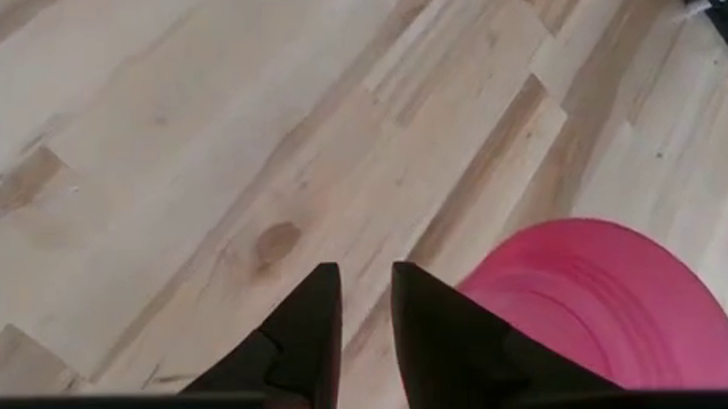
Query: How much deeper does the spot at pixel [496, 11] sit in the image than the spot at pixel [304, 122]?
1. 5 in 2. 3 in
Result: 2
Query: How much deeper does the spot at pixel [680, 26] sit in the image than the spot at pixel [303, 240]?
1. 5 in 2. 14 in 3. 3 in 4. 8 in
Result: 4
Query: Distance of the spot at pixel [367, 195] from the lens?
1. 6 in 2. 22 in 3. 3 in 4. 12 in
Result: 4
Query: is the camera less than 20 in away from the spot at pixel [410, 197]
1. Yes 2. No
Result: 1
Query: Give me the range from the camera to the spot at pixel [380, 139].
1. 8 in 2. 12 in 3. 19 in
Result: 2
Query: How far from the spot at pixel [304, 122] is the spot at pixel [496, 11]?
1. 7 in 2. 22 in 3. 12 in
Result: 1
